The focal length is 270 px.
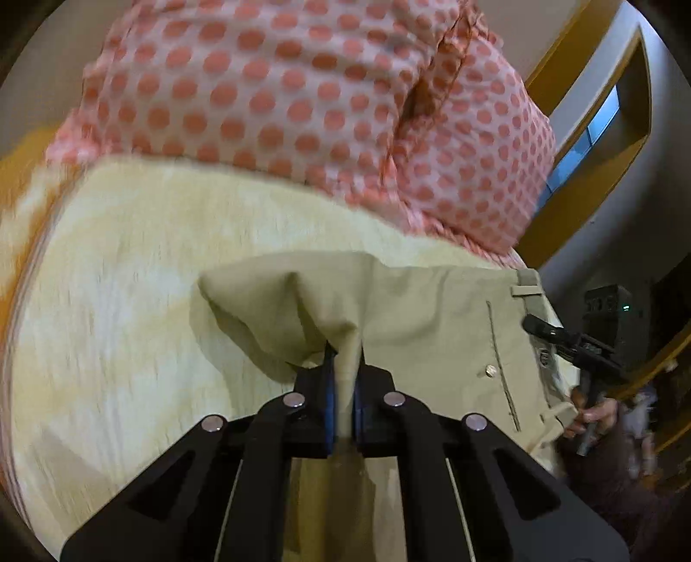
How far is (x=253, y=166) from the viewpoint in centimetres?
28.1

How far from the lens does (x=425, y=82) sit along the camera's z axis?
0.35 m

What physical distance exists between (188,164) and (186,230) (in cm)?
11.7

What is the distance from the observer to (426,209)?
16.90 inches

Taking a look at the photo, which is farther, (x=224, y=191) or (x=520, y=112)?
(x=520, y=112)

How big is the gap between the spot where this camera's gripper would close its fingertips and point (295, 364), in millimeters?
41

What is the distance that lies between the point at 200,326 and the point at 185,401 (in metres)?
0.05

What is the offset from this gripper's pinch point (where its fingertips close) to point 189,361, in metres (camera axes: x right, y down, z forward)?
(-0.090, 0.010, 0.000)

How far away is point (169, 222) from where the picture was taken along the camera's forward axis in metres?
0.18

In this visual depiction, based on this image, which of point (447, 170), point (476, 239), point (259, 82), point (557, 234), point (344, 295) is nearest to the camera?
point (344, 295)

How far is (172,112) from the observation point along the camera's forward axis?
0.638 ft

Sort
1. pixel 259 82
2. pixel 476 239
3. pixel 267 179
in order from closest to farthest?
pixel 259 82 < pixel 267 179 < pixel 476 239

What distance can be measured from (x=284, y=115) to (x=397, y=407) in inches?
11.83

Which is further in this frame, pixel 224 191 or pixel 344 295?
pixel 224 191

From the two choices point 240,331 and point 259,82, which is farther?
point 259,82

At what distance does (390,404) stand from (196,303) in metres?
0.14

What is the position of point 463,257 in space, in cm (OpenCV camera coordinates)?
(21.0, -4.6, 43.6)

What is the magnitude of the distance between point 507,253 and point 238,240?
0.62m

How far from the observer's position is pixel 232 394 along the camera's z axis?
5.16 inches

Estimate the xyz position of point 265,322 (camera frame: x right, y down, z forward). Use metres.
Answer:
(-0.043, 0.021, 0.140)

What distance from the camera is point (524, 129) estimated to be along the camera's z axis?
0.36 m

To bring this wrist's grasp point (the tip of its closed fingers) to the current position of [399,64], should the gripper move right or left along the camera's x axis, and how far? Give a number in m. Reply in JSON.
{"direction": "right", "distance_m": 0.074}

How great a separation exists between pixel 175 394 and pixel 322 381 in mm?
91

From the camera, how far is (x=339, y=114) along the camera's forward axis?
0.913ft

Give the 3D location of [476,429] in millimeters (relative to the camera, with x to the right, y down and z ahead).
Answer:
(39, 43, 63)

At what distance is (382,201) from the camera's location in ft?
1.17

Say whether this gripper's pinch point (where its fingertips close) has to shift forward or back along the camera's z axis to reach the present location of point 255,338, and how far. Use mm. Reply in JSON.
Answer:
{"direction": "forward", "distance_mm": 32}
